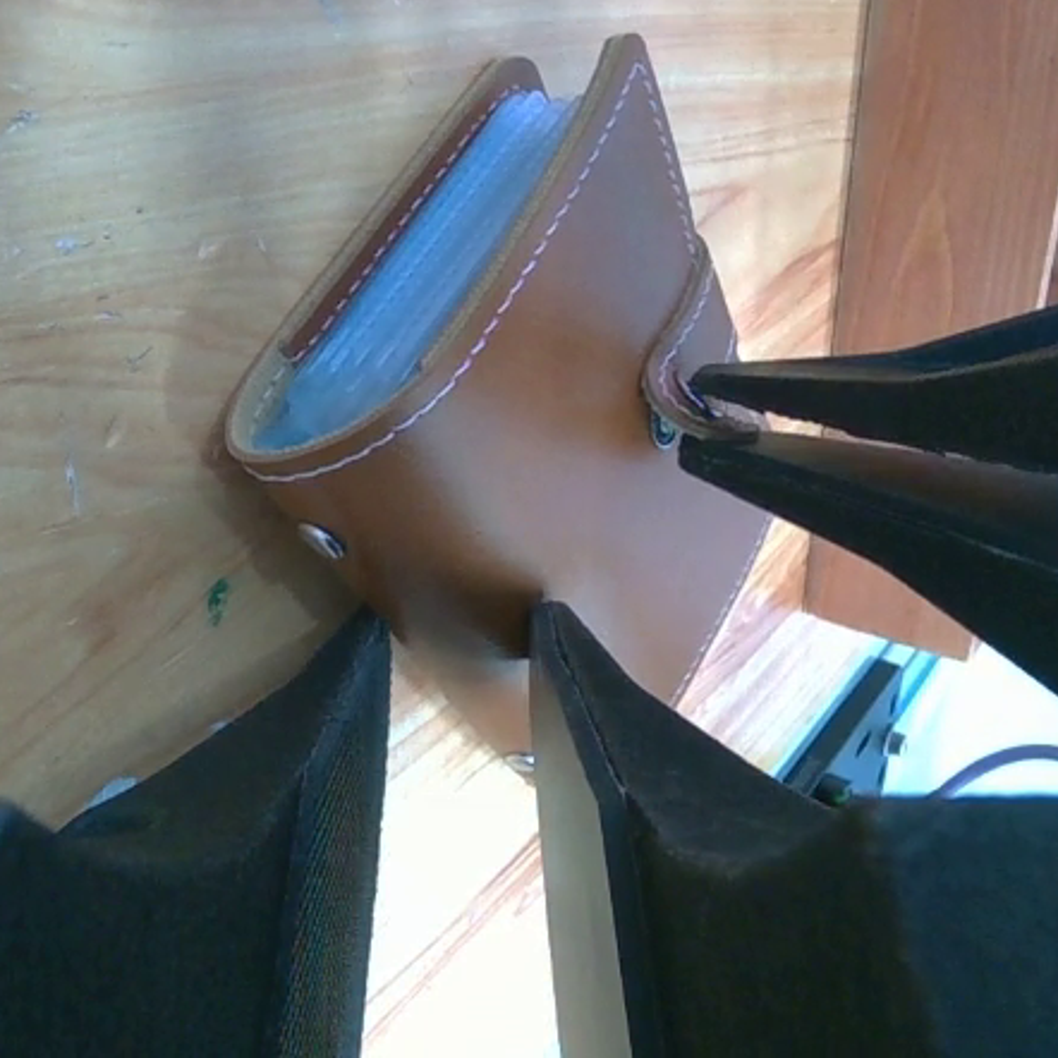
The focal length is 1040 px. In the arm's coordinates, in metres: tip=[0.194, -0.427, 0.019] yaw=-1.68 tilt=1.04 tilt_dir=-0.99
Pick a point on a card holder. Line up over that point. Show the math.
Card holder: pixel (487, 489)
Where the gripper would land: (460, 622)
Error right in the image ≈ -0.012 m (as if seen from straight overhead; perspective puts the point's pixel right of the landing spot)
Error up in the image ≈ 0.025 m
Image right, in the arm's axes = (cos(yaw), sin(yaw)) = (cos(-1.68), sin(-1.68)) = (-0.109, -0.994)
Image up, in the arm's axes = (-sin(yaw), cos(yaw)) = (0.994, -0.109)
Move = error right × image right + error up × image up = -0.012 × (-0.109, -0.994) + 0.025 × (0.994, -0.109) = (0.026, 0.009) m
Goal = tip + move = (0.194, -0.427) + (0.026, 0.009) = (0.220, -0.418) m
Length of the move = √(0.026² + 0.009²) = 0.028 m
Lined up to begin with (within 0.02 m)? 0.028 ≥ 0.02, so no
